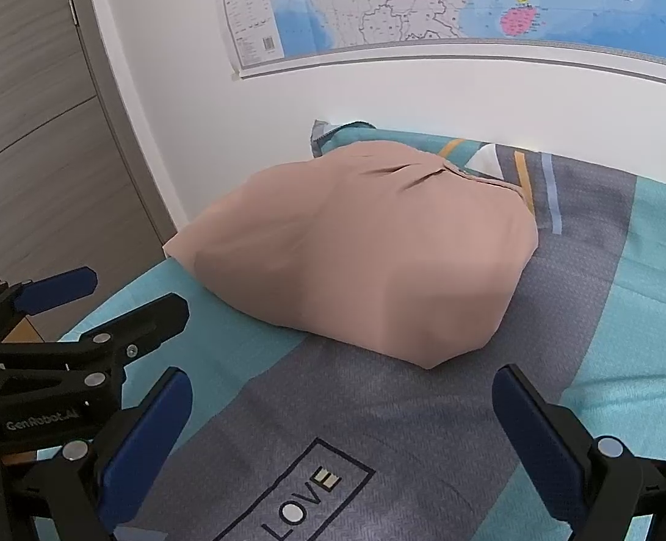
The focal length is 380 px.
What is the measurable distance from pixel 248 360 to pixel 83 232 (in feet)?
3.86

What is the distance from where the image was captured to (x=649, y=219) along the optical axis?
234 millimetres

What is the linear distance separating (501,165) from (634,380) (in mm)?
265

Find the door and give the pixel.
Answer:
(2, 74)

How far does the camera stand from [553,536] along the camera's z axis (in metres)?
0.11

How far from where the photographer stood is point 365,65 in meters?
0.43

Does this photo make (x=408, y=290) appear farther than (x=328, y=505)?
Yes

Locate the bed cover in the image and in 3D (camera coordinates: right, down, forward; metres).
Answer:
(643,360), at (0.176, 0.052, 0.154)

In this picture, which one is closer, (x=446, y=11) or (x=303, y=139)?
(x=446, y=11)

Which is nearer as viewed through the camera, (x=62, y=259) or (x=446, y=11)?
(x=446, y=11)

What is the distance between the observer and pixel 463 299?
206mm

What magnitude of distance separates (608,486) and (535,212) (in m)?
0.34

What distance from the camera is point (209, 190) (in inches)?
38.86

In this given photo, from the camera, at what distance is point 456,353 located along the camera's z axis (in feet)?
0.63

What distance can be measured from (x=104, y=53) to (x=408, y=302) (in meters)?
1.34

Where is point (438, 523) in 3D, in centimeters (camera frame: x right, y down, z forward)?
(4.6, 11.4, 13.5)

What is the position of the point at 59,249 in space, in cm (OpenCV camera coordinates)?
(-94.2, -7.1, 103.9)

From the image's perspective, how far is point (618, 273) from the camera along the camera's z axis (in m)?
0.22

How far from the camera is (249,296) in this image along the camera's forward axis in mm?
295
